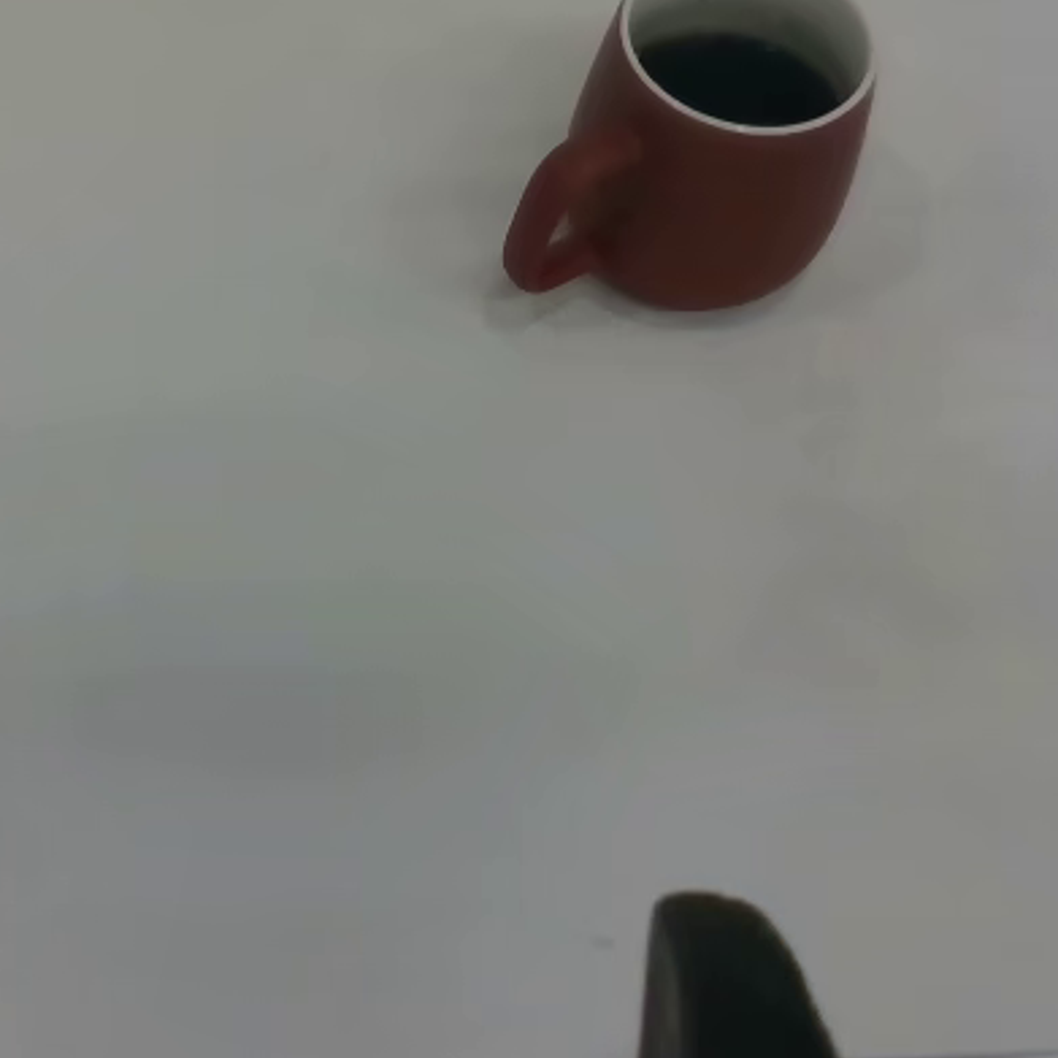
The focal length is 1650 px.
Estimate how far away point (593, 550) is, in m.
0.54
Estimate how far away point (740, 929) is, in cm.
12.1
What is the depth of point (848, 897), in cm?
49.2
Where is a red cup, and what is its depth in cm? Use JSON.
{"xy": [667, 201], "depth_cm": 52.9}
